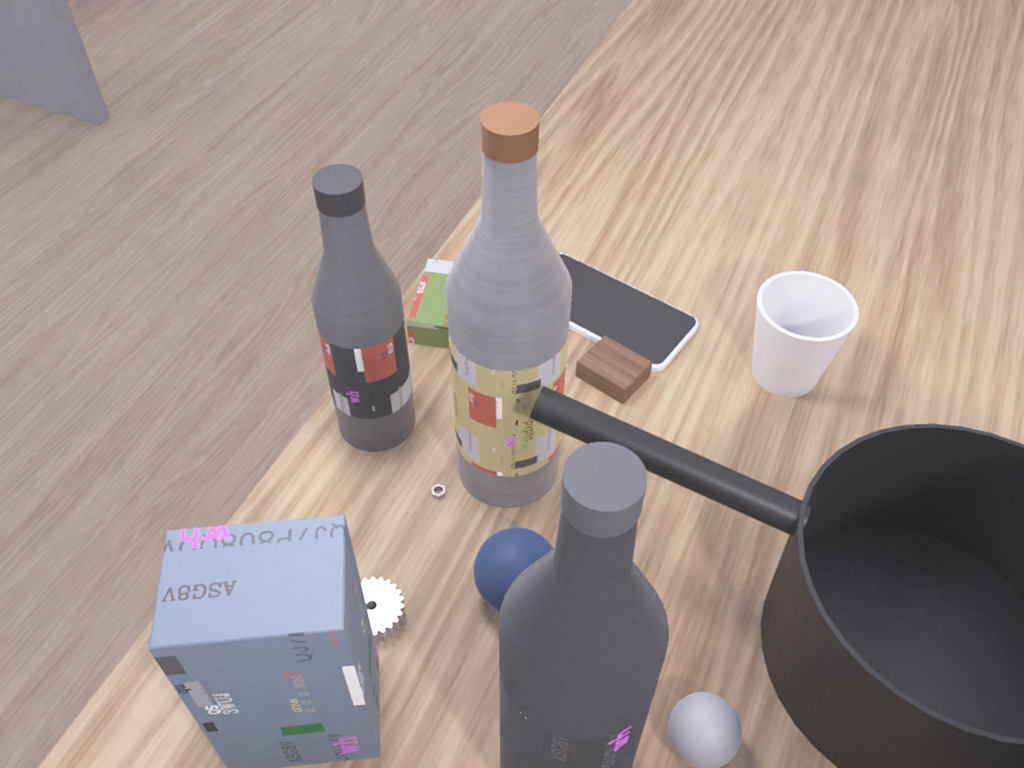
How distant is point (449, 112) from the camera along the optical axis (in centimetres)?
263.0

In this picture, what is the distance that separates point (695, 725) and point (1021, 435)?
1.249 ft

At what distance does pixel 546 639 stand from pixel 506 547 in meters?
0.21

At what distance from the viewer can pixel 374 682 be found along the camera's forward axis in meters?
0.56

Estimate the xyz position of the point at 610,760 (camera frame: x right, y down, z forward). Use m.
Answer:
(0.047, 0.182, 0.448)

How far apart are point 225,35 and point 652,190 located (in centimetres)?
240.5

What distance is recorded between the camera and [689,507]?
0.68m

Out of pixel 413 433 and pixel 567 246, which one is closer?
pixel 413 433

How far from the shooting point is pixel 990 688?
1.919 feet

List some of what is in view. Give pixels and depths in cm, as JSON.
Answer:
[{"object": "ball", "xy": [704, 730], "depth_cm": 52.9}]

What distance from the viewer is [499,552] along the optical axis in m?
0.59

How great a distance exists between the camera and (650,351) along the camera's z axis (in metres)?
0.77

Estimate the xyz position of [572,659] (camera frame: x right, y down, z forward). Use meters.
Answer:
(0.025, 0.113, 0.380)

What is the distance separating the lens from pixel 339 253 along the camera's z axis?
576mm

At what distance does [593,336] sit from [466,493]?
0.18 meters

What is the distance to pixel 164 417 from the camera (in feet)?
6.25

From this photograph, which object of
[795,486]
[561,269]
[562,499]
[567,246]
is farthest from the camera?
[567,246]

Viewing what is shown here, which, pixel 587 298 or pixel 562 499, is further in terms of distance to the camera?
pixel 587 298
